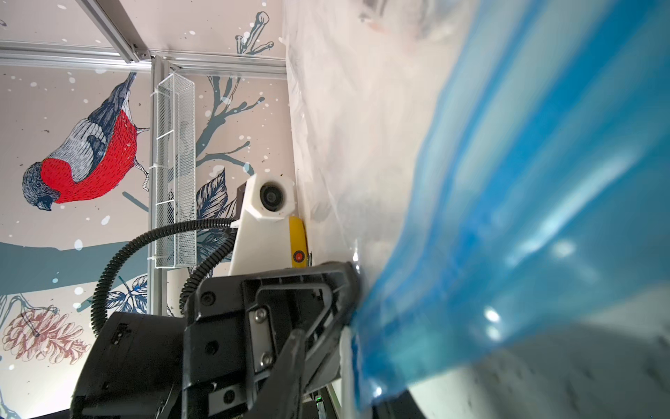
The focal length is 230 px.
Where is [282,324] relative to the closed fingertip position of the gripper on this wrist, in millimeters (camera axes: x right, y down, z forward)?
(-29, 12, 39)

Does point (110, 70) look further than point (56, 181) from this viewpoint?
Yes

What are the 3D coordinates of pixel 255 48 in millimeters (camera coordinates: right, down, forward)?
(-225, -432, 685)

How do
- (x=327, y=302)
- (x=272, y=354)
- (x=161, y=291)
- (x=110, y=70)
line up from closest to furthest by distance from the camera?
(x=327, y=302) → (x=272, y=354) → (x=161, y=291) → (x=110, y=70)

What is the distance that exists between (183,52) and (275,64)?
0.255 metres

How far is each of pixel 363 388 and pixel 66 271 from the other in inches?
32.84

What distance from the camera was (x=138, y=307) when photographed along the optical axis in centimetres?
59.4

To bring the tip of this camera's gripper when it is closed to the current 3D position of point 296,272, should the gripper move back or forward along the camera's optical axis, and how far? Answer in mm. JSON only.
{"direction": "forward", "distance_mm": 28}

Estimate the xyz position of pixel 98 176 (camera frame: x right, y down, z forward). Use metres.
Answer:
(-0.617, -0.075, 0.616)

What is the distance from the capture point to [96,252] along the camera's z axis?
23.35 inches

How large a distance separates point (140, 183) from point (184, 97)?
0.810ft

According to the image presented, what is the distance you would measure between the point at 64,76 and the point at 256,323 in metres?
0.922

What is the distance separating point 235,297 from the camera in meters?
0.139

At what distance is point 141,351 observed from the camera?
0.156 metres

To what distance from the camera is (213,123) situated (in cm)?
69.7

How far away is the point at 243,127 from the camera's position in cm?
71.5

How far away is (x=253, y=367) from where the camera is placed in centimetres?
12.4

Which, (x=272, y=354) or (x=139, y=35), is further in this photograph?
(x=139, y=35)

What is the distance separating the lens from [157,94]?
0.610 meters

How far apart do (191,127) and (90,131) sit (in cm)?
27.6

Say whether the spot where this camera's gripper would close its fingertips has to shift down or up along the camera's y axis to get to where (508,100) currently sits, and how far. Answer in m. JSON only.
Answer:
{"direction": "up", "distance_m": 0.073}

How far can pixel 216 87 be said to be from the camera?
713 mm

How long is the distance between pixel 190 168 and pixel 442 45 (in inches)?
26.77

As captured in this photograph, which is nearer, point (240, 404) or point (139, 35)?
point (240, 404)

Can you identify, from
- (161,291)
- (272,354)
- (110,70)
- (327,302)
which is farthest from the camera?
(110,70)

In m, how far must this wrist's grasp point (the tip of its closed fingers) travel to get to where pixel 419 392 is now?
0.055

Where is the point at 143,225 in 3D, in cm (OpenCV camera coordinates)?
(-50.2, 4.5, 62.3)
